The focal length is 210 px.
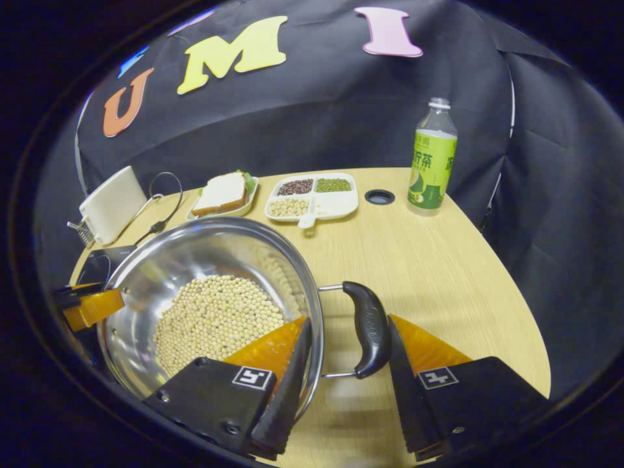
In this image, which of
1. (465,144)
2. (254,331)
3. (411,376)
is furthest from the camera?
(465,144)

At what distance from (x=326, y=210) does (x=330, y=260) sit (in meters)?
0.110

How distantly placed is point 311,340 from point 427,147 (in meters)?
0.285

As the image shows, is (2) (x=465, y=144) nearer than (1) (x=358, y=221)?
No

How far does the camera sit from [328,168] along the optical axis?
612 mm

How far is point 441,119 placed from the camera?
0.664 ft

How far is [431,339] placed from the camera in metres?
0.090

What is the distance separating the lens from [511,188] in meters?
0.450

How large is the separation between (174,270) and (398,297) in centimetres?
28.6

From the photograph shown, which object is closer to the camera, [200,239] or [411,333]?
[411,333]

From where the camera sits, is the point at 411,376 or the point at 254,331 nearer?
the point at 411,376

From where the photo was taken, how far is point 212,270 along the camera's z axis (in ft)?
0.812

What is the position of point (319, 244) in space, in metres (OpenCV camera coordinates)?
(0.010, 0.017, 0.288)

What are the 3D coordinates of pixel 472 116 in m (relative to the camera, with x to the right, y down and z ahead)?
(0.473, -0.429, 0.404)

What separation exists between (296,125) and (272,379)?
0.622m

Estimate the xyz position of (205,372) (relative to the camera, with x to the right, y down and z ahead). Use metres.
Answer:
(-0.050, 0.066, 0.062)

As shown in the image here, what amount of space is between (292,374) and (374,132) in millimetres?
634

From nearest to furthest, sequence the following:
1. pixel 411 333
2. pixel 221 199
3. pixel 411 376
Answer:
pixel 411 376, pixel 411 333, pixel 221 199

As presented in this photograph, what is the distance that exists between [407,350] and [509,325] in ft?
0.538

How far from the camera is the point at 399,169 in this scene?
46.6 cm

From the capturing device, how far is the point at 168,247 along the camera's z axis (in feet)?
0.759

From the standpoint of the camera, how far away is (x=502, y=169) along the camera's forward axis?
481 millimetres

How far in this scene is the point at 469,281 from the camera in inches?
7.33
